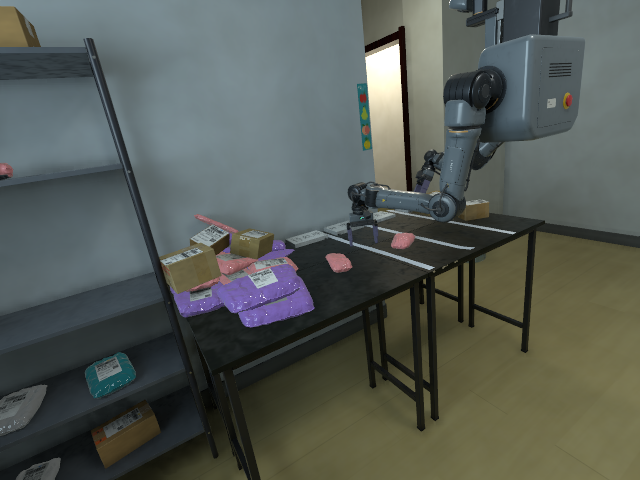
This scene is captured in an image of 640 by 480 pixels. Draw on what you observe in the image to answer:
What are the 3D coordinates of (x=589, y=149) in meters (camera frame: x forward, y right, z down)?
(2.922, 2.371, -0.796)

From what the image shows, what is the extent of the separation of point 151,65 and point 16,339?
3.554 ft

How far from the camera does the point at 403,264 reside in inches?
51.89

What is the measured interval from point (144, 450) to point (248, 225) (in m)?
1.03

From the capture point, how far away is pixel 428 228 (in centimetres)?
170.2

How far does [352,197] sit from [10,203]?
124.1cm

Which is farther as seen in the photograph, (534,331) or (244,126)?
(534,331)

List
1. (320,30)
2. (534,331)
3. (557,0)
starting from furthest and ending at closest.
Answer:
(534,331) → (320,30) → (557,0)

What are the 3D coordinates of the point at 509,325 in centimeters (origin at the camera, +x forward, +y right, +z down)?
(204.9, 116.9, 52.8)

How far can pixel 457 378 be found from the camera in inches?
66.78

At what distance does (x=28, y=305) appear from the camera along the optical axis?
1.27m

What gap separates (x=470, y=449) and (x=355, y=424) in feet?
1.57

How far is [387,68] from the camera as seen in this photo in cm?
419.9

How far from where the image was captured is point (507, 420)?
143.2cm

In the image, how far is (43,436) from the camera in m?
1.39

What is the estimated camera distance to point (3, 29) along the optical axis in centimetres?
91.8

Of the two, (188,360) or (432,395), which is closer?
(188,360)

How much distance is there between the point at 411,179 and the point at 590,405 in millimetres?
2461

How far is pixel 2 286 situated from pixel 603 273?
3531 millimetres

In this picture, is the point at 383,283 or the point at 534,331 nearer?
the point at 383,283

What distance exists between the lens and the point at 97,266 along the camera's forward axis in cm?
136.7

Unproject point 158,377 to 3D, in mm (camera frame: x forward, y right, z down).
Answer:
(1258, -612, 521)

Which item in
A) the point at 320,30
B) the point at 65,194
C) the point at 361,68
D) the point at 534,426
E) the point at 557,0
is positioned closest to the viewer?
the point at 557,0
